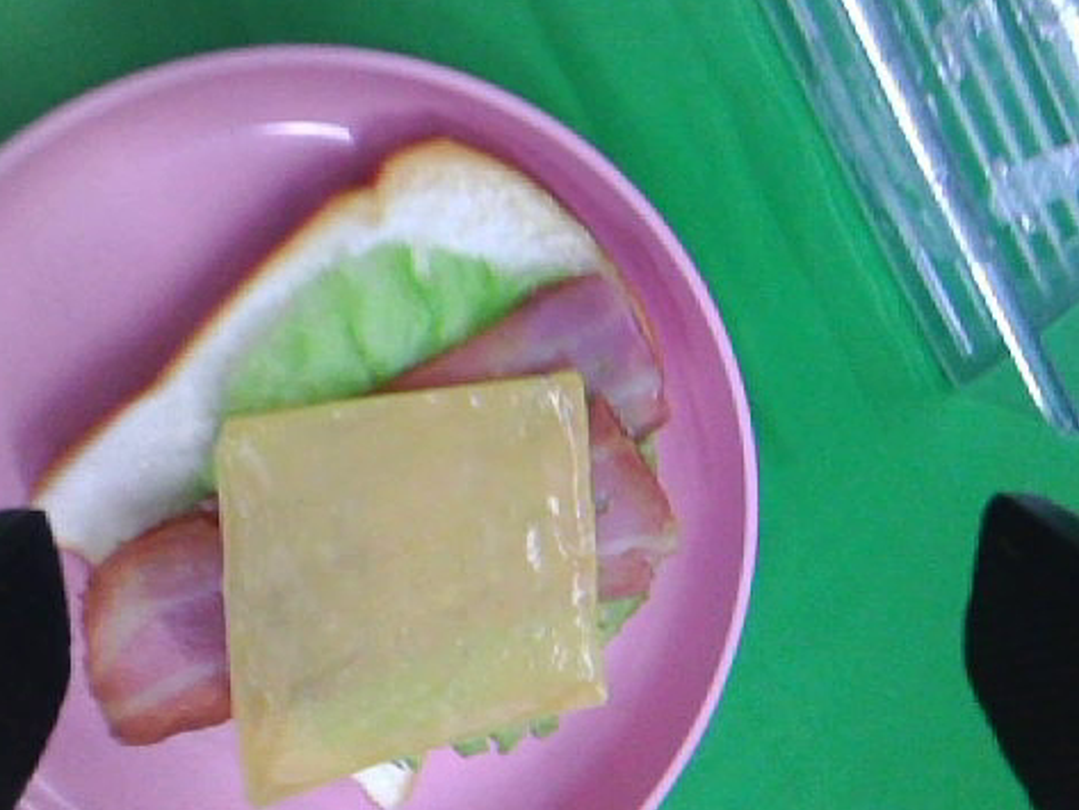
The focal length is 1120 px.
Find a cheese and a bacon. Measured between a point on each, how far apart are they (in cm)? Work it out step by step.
Cheese: at (414, 564), depth ≈ 25.2 cm
Bacon: at (153, 596), depth ≈ 23.8 cm
Difference across the image ≈ 5.3 cm
Depth difference = 25.2 - 23.8 = 1.4 cm
Total distance = √(difference across the image² + depth difference²) = √(5.3² + 1.4²) = 5.5 cm
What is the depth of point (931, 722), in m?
0.340
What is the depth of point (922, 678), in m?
0.339
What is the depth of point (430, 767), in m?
0.282
